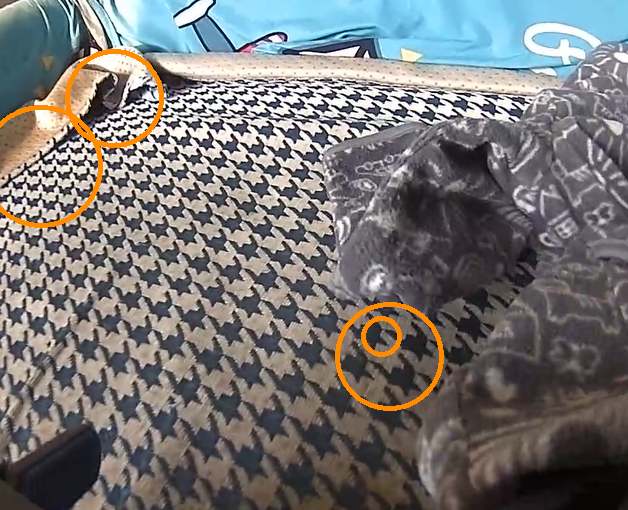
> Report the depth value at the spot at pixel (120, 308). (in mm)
296 mm
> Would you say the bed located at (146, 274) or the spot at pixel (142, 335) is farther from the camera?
The bed located at (146, 274)
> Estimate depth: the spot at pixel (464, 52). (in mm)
467 mm
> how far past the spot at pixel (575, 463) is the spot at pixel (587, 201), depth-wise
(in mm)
156 mm
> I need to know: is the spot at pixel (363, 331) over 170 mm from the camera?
Yes
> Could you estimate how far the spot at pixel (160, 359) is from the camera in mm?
260 mm
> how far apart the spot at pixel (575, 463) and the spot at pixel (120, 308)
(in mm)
268 mm
